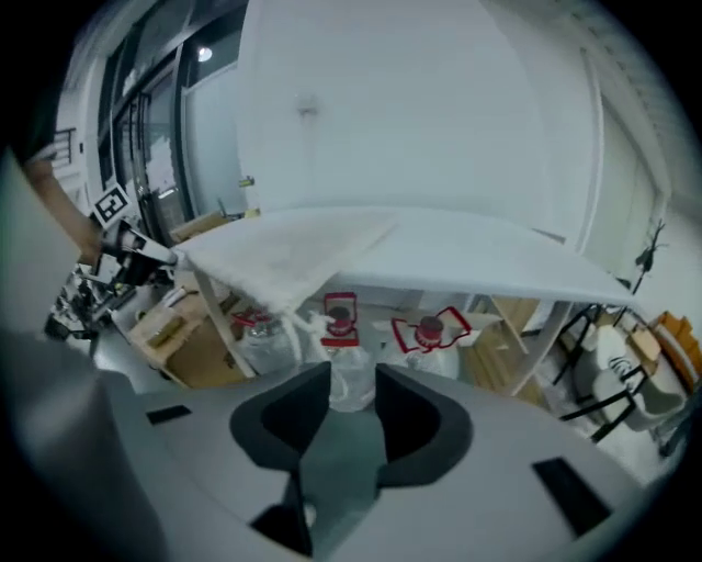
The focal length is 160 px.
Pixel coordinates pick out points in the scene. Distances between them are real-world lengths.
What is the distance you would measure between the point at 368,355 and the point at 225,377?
595mm

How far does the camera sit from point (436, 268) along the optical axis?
15.5cm

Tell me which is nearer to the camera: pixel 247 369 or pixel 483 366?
pixel 247 369

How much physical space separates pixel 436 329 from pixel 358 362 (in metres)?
0.236

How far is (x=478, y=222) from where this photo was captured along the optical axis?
1.364 feet

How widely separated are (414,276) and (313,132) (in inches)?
32.43

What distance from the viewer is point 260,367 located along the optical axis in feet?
1.681

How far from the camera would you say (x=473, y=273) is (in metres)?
0.143

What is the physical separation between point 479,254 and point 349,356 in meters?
0.395

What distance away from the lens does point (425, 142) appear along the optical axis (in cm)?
55.6

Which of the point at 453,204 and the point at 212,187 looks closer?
the point at 453,204

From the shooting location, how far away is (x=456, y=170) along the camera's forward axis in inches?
23.65

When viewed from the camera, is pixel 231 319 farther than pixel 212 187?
No

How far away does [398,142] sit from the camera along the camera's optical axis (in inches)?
22.54

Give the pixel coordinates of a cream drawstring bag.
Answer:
(286, 258)

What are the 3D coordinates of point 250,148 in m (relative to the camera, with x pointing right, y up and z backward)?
(-0.507, 0.659, -0.604)

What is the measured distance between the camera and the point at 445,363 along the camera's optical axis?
397 millimetres

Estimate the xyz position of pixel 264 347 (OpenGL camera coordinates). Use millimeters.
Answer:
(-291, -214, -485)
